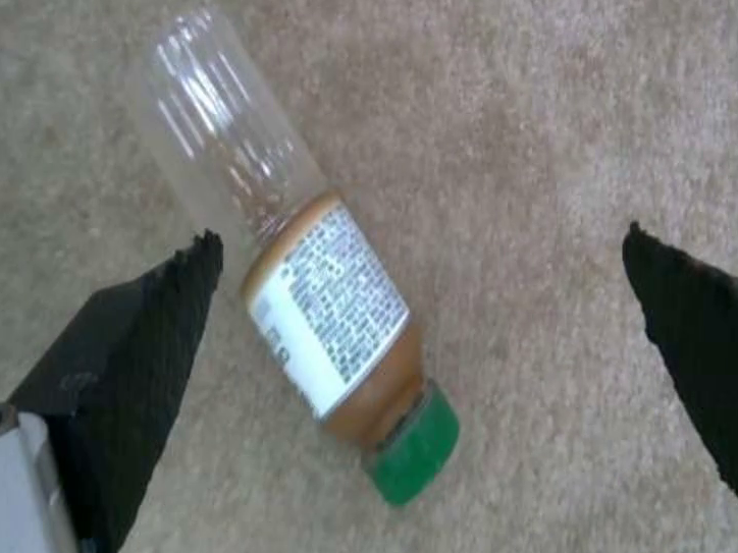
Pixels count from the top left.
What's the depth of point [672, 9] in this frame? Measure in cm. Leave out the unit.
26.0
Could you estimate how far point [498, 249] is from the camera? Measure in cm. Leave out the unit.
22.9
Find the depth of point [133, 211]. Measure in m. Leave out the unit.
0.207
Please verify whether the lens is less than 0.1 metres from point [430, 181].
No
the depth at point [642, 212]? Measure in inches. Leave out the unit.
9.5
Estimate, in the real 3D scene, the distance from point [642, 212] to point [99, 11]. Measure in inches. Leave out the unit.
10.3
